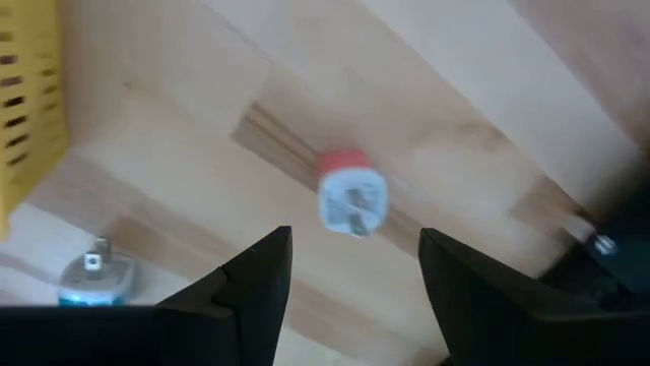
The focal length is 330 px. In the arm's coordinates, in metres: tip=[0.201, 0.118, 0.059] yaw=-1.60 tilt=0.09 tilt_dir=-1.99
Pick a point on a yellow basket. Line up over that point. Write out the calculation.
Yellow basket: at (33, 117)
Where the gripper would land: (342, 195)
Offset right in the picture ≈ -0.118 m
Offset up in the picture ≈ 0.035 m
Picture right, in the arm's axes = (cos(yaw), sin(yaw)) = (cos(-1.60), sin(-1.60)) = (-0.029, -1.000)
Picture up, in the arm's axes = (-sin(yaw), cos(yaw)) = (1.000, -0.029)
Move = offset right × picture right + offset up × picture up = -0.118 × (-0.029, -1.000) + 0.035 × (1.000, -0.029) = (0.038, 0.117) m
Target = tip + move = (0.201, 0.118) + (0.038, 0.117) = (0.239, 0.235) m
Distance to move = √(0.038² + 0.117²) = 0.123 m
Lined up before the move (within 0.02 m)? 0.123 ≥ 0.02, so no
